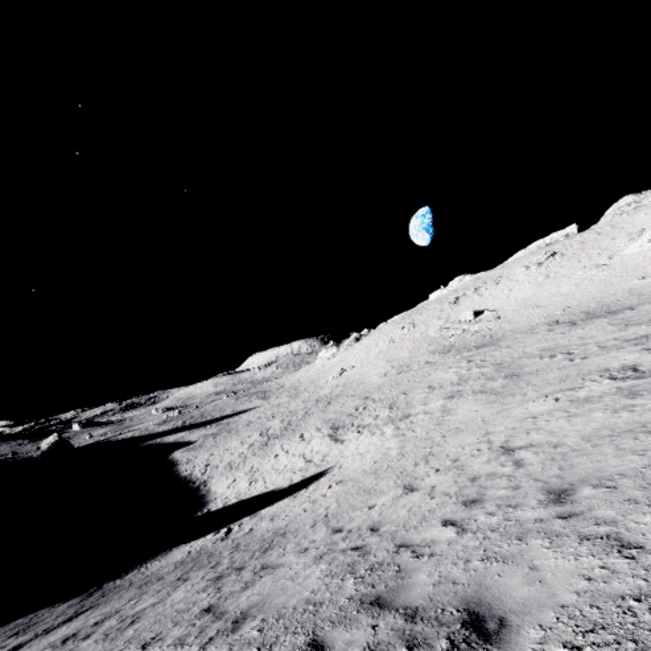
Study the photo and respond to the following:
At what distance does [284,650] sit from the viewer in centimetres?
487

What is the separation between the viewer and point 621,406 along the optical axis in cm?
1196

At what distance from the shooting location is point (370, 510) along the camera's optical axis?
12077mm

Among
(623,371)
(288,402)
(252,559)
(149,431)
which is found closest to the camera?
(252,559)

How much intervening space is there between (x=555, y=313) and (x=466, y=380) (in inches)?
793

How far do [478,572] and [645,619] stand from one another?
7.34ft

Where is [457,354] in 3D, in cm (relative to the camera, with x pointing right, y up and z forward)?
(1374, -333, 4422)

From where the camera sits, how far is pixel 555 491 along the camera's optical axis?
7.40 meters

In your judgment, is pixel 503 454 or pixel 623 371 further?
pixel 623 371

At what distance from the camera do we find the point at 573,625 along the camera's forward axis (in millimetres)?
3604

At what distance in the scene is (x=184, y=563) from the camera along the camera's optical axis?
49.9 ft

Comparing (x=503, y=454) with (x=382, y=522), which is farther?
(x=503, y=454)

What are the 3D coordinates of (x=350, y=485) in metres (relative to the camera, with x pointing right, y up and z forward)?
(1.07, -7.04, 17.82)

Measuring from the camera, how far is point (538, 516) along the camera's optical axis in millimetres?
6507

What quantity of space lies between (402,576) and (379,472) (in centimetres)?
1229

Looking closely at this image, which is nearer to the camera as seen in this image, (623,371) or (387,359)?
(623,371)

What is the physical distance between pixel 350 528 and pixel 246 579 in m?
2.88

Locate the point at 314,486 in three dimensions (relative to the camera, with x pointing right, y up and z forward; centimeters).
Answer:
(-57, -855, 2144)

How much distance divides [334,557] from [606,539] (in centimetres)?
514

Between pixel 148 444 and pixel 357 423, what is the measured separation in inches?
1790

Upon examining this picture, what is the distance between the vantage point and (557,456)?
980cm

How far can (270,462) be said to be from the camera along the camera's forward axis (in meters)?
32.2

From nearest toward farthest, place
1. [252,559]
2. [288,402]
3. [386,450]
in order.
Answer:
[252,559], [386,450], [288,402]
